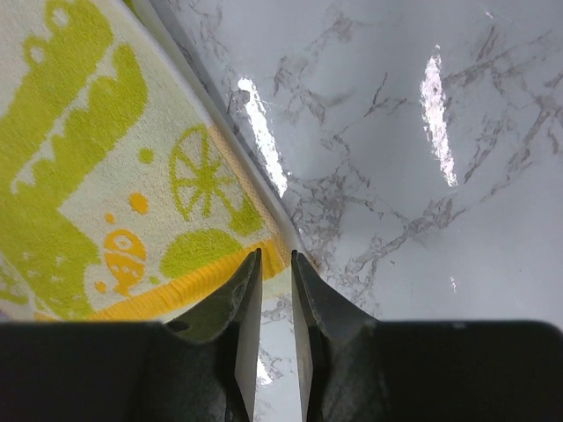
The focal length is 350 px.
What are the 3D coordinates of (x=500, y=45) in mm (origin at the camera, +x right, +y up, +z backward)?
(73, 55, -112)

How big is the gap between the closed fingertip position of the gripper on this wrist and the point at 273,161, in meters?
0.04

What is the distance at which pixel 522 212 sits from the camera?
0.14m

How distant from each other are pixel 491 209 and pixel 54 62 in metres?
0.20

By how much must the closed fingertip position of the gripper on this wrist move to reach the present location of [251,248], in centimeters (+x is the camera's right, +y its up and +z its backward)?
(-1.2, 0.3, -2.2)

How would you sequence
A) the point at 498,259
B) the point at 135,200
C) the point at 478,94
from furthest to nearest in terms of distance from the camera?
the point at 135,200 > the point at 498,259 > the point at 478,94

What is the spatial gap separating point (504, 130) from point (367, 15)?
64mm

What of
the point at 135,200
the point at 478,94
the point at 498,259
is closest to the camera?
the point at 478,94

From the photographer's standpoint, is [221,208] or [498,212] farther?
[221,208]

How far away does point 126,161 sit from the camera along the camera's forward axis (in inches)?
6.48

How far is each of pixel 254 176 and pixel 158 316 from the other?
4.57 inches

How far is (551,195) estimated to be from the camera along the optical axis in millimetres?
130

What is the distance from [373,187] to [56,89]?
0.489ft

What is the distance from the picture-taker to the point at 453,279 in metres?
0.16

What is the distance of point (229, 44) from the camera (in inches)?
5.27

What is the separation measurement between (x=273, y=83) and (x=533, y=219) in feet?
0.38

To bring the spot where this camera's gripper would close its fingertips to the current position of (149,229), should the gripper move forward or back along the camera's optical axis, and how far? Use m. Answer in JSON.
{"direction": "forward", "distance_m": 0.032}

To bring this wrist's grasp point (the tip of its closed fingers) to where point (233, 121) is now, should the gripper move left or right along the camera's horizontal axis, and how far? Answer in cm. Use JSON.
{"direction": "left", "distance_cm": 1.8}

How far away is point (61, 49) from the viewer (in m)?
0.14

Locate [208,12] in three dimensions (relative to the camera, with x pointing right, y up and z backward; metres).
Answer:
(-0.027, 0.076, -0.130)

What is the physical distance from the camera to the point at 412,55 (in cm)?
12.0

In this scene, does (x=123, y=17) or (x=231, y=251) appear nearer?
(x=123, y=17)

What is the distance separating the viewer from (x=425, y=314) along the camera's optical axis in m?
0.17

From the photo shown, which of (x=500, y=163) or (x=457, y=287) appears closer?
(x=500, y=163)

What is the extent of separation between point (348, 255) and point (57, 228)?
16.6 centimetres

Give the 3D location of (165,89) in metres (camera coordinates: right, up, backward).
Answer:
(-0.048, 0.051, -0.143)

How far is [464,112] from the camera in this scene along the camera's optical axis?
0.407 feet
